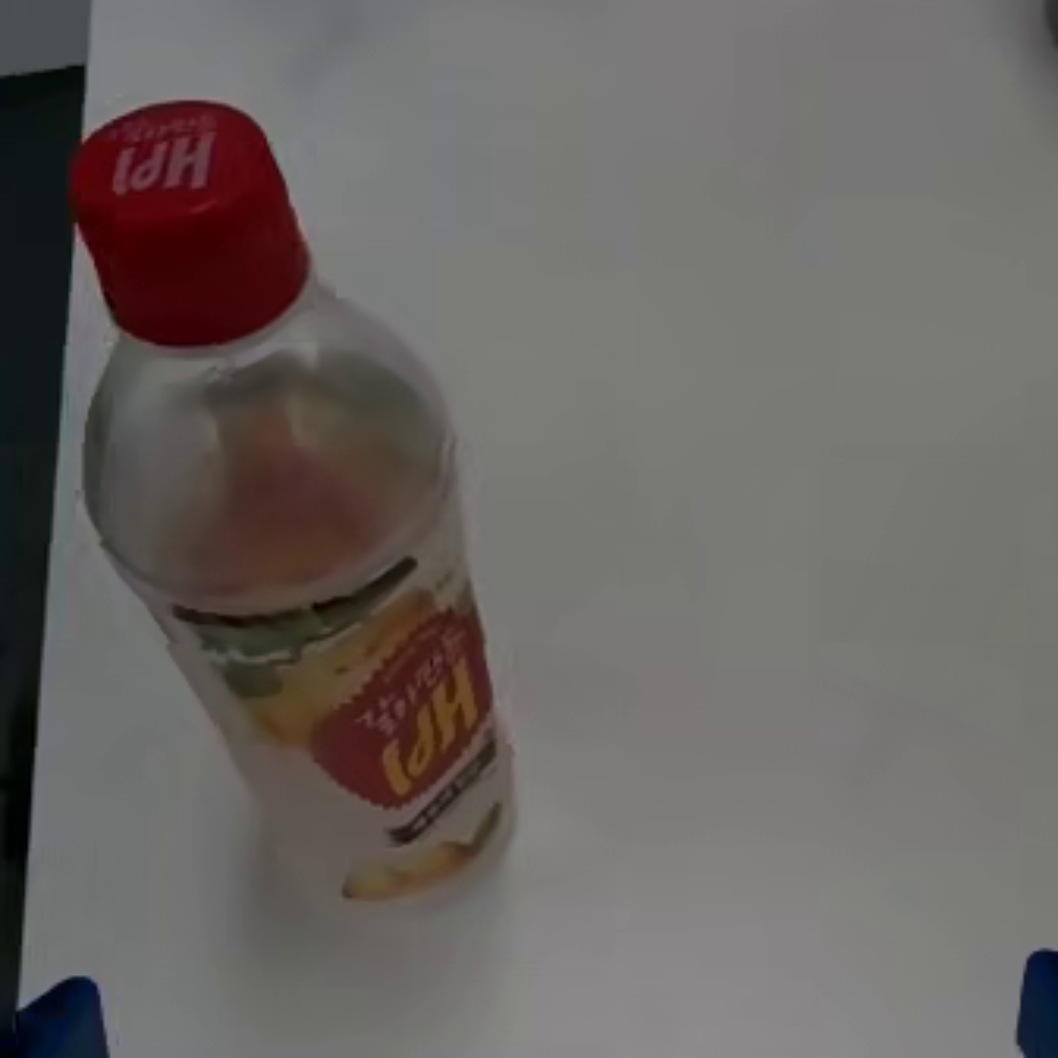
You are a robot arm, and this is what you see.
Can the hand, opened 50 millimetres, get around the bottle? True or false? false
